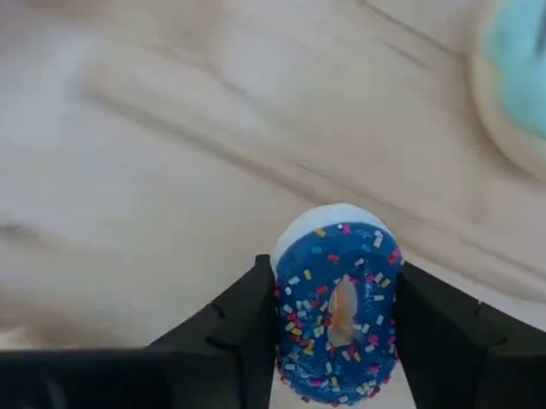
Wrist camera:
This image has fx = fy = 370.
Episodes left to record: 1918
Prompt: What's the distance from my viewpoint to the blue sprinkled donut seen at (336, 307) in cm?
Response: 9.0

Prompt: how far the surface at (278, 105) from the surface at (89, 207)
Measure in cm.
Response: 7.5

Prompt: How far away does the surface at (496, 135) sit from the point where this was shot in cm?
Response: 12.8

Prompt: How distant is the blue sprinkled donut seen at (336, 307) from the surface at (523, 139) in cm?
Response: 8.8

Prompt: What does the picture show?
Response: A black gripper holds a donut with blue icing and colorful sprinkles above a pale wooden surface, with part of a teal-topped round item at the right edge.

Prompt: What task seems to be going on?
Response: Gripping a sprinkled donut

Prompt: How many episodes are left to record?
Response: 1918 episodes

